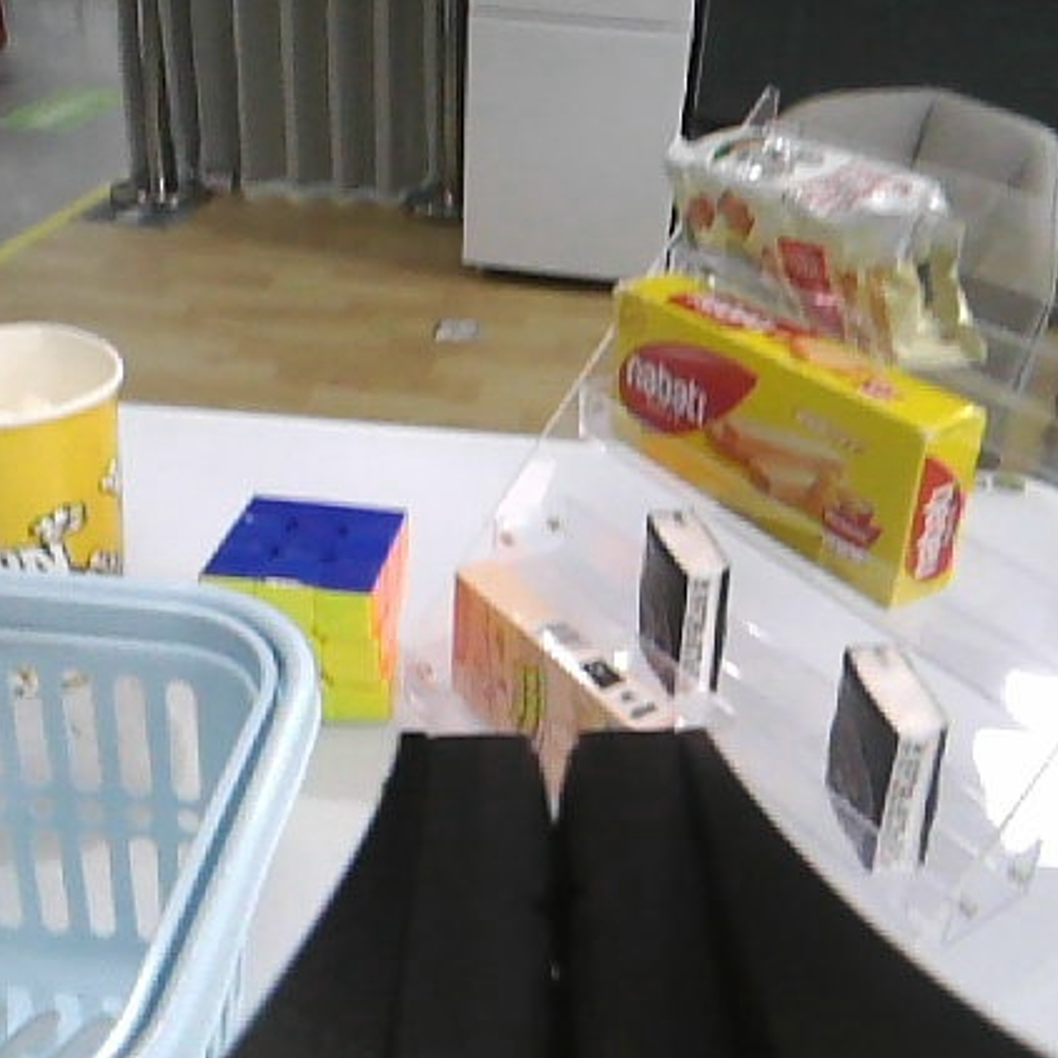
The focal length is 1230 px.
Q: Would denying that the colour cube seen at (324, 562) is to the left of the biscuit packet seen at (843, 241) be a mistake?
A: Yes
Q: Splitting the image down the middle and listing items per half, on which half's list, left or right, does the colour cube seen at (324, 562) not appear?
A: Right
